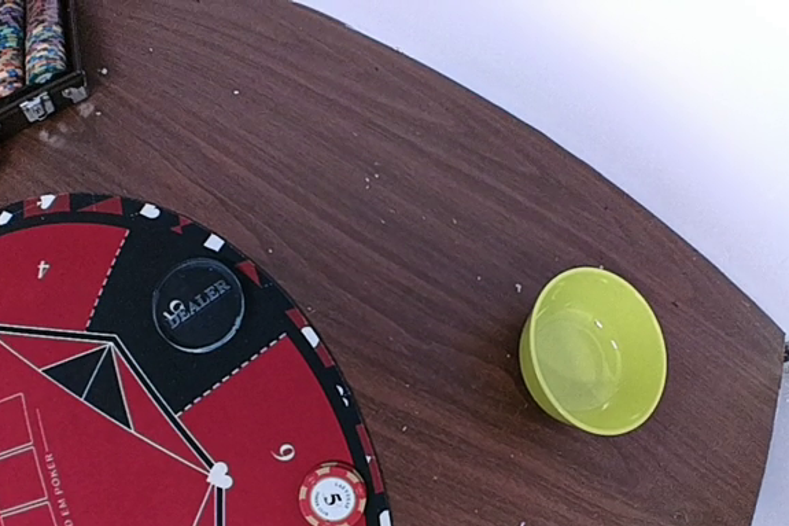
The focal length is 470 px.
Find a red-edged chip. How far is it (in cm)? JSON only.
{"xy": [332, 495], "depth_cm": 26.4}
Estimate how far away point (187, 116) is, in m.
0.32
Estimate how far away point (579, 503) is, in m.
0.31
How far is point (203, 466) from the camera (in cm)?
25.6
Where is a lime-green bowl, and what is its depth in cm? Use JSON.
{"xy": [592, 339], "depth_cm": 33.2}
